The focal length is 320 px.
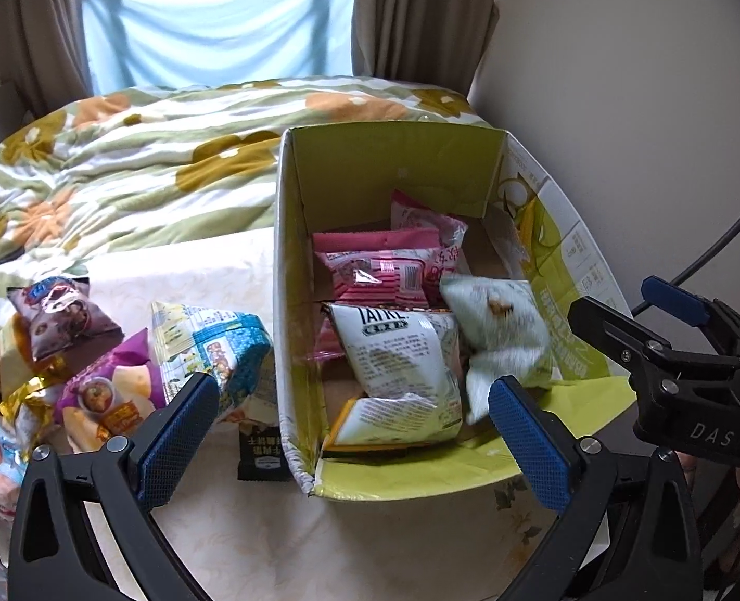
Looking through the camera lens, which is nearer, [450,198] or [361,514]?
[361,514]

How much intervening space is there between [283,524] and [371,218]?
13.00 inches

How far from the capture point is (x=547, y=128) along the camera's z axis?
0.77 metres

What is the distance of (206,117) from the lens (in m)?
0.77

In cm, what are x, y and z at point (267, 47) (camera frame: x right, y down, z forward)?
(-41.7, -105.4, 97.1)

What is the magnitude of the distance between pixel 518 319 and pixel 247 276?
27.6cm

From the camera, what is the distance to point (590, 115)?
0.59m

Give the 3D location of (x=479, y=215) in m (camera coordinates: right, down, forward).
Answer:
(0.142, -0.109, 0.386)

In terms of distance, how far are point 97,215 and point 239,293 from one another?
0.62 m

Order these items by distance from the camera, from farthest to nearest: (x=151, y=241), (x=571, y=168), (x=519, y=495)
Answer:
(x=571, y=168) > (x=151, y=241) > (x=519, y=495)

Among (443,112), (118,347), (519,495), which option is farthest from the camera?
(443,112)

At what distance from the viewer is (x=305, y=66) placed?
1097 millimetres

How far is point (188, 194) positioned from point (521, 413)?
0.77 meters

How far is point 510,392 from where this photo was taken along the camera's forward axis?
0.10 metres

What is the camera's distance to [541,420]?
0.269 feet

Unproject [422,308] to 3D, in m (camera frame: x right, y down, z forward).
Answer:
(0.045, 0.007, 0.273)

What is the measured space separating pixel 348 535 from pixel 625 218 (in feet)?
2.67

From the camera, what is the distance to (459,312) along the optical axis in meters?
0.26

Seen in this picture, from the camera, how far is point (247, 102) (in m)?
0.81

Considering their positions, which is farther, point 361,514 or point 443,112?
point 443,112

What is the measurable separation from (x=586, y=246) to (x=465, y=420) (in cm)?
18.8

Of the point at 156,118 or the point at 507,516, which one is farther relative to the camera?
the point at 156,118

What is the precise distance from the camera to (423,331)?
0.23 metres
